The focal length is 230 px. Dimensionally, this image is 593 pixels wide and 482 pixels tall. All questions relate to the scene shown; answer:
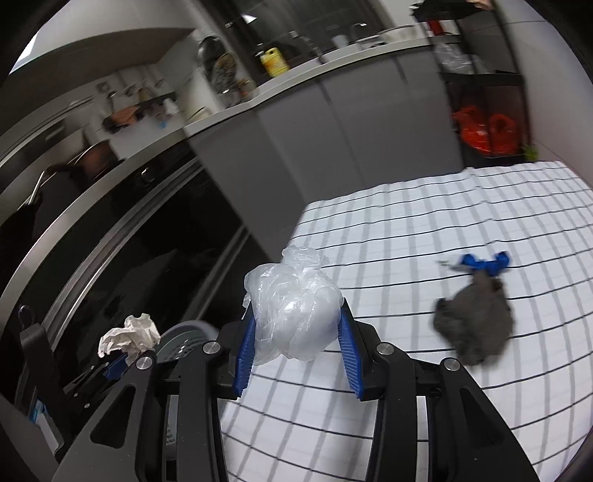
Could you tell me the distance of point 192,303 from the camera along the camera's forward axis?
57.3 cm

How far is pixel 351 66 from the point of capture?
69.6 centimetres

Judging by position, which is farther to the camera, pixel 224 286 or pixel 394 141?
pixel 394 141

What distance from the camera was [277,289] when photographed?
12.1cm

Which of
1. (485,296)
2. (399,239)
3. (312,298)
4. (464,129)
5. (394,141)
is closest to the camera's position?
(312,298)

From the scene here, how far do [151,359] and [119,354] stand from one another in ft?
0.642

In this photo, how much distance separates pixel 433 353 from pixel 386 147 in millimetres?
980

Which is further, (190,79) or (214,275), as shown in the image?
(190,79)

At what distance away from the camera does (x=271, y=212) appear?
97.0 centimetres

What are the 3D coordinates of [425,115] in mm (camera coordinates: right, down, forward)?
(552, -595, 745)

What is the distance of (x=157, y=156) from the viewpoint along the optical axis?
0.504 meters

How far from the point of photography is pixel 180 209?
1.901 feet

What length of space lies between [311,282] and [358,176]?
1.072 m

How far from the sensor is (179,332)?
39.6 centimetres

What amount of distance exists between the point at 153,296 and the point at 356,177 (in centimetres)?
101.6

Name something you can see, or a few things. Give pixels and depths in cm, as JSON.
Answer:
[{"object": "cloth wad", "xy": [474, 322], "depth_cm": 15.1}, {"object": "plastic bag", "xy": [294, 315], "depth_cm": 11.4}, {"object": "strip", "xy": [486, 262], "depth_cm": 19.2}]

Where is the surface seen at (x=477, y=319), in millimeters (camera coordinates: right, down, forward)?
(159, 59, 150)

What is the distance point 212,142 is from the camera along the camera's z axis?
70.8 cm
